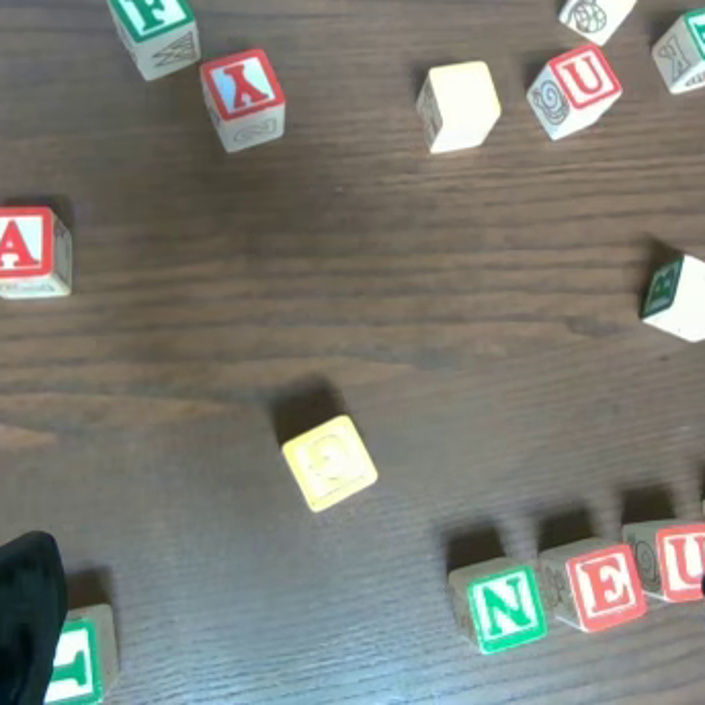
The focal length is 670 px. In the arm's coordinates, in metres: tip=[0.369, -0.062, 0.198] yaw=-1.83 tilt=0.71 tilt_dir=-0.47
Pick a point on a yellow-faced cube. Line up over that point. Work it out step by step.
Yellow-faced cube: at (330, 466)
Spot straight below the gripper: (292, 522)
Gap right in the image ≈ 0.012 m
Gap up in the image ≈ 0.024 m
Image right, in the arm's axes = (cos(yaw), sin(yaw)) = (cos(-1.83), sin(-1.83)) = (-0.256, -0.967)
Image up, in the arm's axes = (-sin(yaw), cos(yaw)) = (0.967, -0.256)
Move = gap right · image right + gap up · image up = 0.012 · (-0.256, -0.967) + 0.024 · (0.967, -0.256) = (0.020, -0.018) m
Target = tip + move = (0.369, -0.062) + (0.020, -0.018) = (0.389, -0.080) m
Length of the move = √(0.020² + (-0.018)²) = 0.027 m
Lined up before the move (within 0.02 m)? 0.027 ≥ 0.02, so no
